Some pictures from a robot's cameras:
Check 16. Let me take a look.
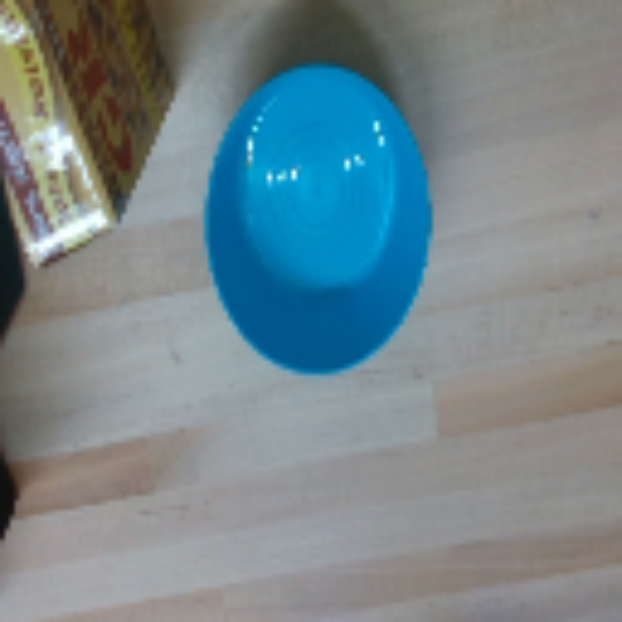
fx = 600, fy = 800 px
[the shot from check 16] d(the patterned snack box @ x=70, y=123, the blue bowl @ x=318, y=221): 7.7 in
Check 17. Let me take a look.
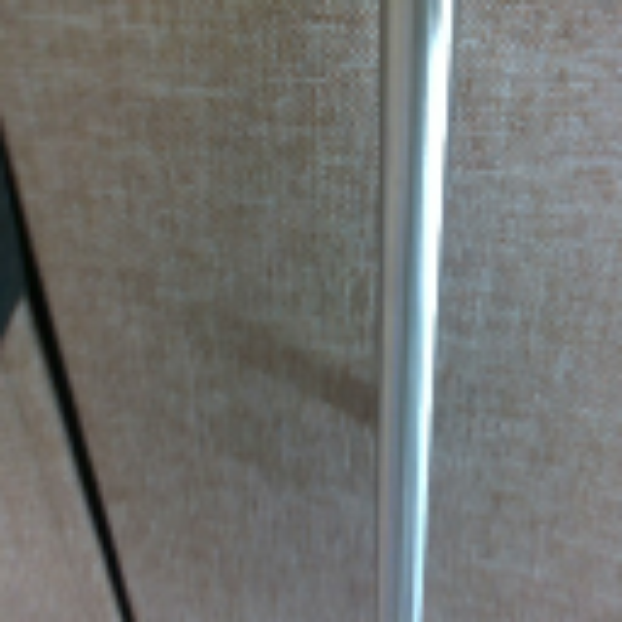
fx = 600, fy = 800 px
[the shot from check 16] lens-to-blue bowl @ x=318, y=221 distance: 16.7 in
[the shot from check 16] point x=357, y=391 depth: 18.4 in
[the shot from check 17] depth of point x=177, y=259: 6.3 in
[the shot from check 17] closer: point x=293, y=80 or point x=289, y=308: point x=293, y=80
